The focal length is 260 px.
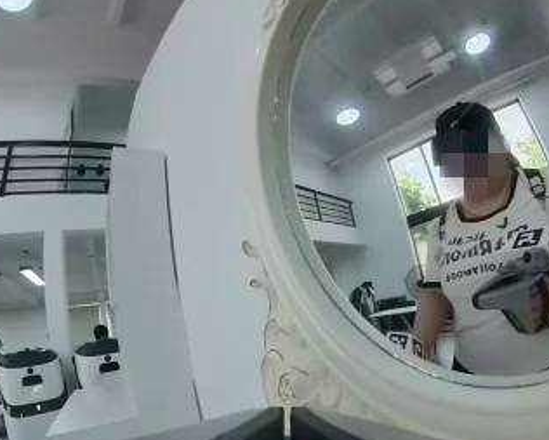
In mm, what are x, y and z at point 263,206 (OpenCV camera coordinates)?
(-16, -20, 374)

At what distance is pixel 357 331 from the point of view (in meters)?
0.261

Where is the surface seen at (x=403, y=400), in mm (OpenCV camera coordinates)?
(116, 156, 181)

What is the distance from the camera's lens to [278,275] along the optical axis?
0.336 metres

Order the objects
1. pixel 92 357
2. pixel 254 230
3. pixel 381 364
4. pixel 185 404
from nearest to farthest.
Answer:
pixel 381 364 → pixel 254 230 → pixel 185 404 → pixel 92 357

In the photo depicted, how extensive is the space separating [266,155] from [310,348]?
278mm

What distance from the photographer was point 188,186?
3.001 ft

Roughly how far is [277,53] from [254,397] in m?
0.688

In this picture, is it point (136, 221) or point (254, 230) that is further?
point (136, 221)

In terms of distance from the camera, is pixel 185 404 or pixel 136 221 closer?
pixel 185 404

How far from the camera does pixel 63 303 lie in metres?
2.351

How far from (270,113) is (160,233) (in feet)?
2.870

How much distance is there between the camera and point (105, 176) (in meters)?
3.451

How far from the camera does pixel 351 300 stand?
282 millimetres

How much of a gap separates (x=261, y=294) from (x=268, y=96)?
0.309 meters

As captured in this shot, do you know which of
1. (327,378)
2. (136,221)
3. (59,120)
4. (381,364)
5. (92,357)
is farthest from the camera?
(59,120)

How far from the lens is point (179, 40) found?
3.954ft

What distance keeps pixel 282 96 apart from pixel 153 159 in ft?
3.241

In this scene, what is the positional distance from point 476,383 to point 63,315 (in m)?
3.385

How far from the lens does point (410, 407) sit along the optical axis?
17.4 cm

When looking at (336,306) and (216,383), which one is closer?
(336,306)

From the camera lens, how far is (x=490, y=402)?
133mm

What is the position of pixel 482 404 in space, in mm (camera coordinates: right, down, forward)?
(163, 135, 136)
